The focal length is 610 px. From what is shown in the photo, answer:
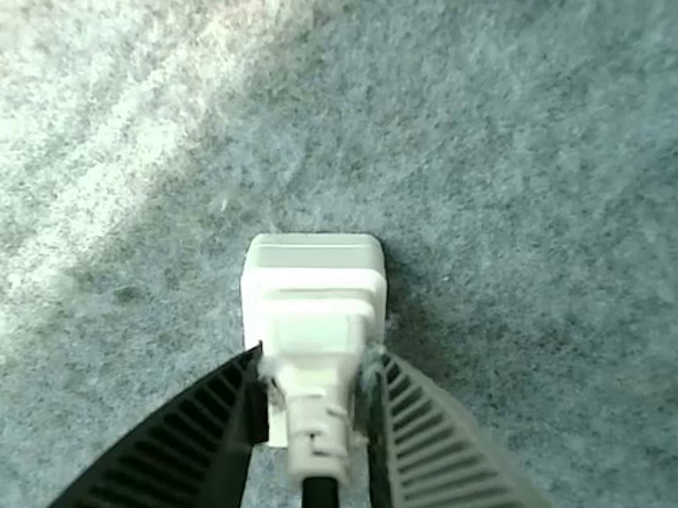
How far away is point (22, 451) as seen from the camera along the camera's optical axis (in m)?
0.180

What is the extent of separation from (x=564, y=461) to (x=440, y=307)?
0.067 meters

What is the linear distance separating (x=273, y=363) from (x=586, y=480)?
119mm

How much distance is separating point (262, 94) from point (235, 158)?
1.6 centimetres

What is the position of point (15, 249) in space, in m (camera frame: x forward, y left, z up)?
(0.148, 0.080, 0.001)

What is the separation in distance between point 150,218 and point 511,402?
0.110 m

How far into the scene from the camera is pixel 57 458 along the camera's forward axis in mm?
182

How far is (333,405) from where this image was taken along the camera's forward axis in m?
0.113

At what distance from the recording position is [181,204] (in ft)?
0.472

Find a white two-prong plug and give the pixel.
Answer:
(317, 295)

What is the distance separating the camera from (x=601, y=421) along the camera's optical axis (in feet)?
0.579

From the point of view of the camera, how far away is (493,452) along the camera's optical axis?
96 mm

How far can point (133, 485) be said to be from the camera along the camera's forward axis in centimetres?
8.7

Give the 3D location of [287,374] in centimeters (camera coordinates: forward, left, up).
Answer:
(11.8, 1.0, -2.3)

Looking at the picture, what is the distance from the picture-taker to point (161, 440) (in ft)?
0.318
